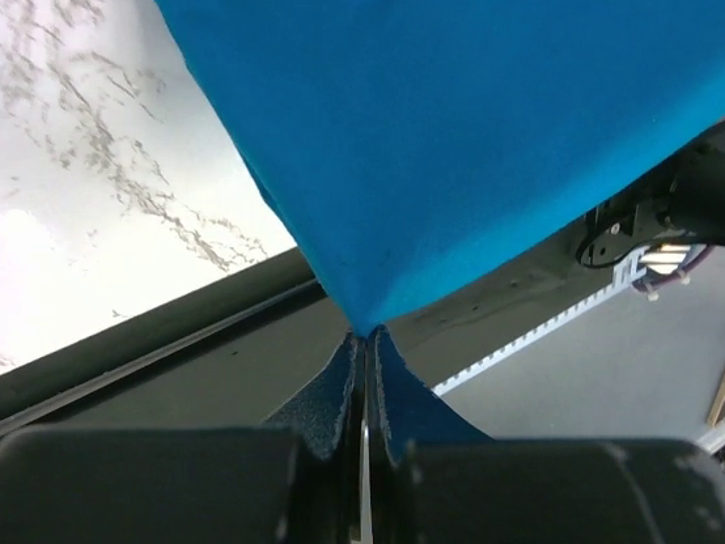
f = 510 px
The estimated depth of the spot at pixel [301, 311] from the camera is 290 millimetres.
Looking through the camera, the spot at pixel [11, 164] is about 196 millimetres away.
The spot at pixel [79, 20] is at a depth of 187 millimetres.
